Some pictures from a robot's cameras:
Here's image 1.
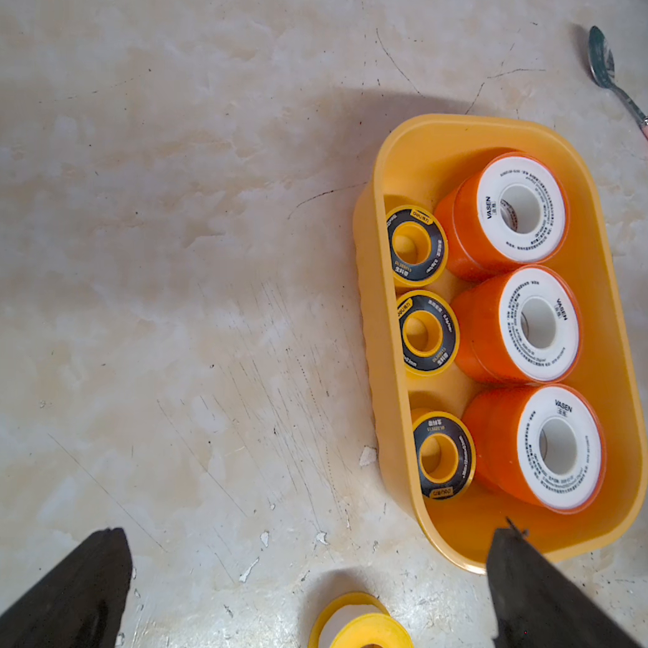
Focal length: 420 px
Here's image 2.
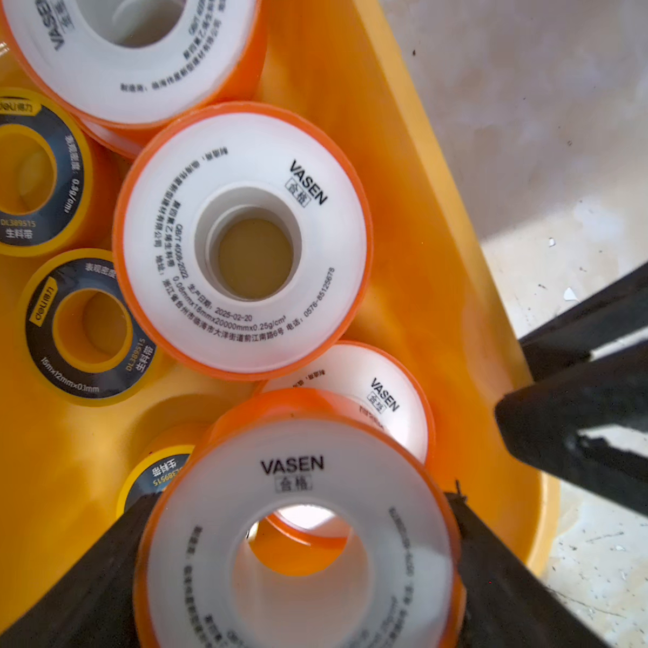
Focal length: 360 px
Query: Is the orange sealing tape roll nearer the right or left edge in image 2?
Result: left
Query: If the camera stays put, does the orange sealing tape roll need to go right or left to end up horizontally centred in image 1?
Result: left
